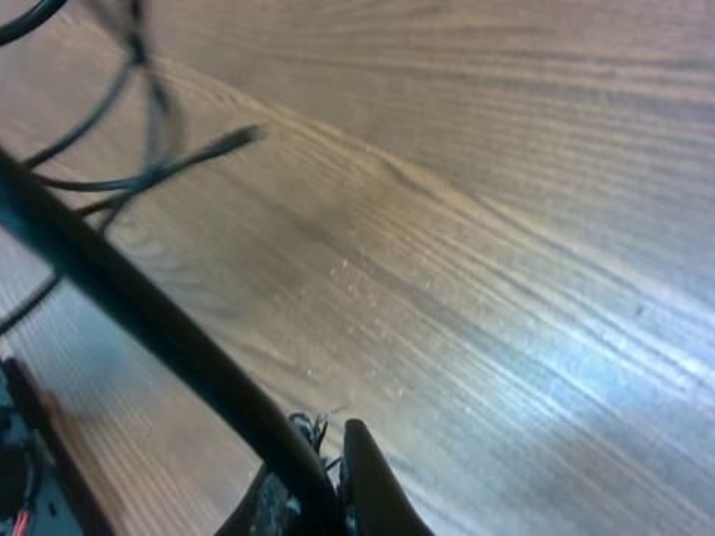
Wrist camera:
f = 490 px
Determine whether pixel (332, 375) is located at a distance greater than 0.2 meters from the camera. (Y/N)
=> Y
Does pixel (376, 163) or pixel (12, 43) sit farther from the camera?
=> pixel (12, 43)
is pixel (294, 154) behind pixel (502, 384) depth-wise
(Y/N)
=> Y
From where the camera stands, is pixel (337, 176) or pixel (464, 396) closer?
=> pixel (464, 396)
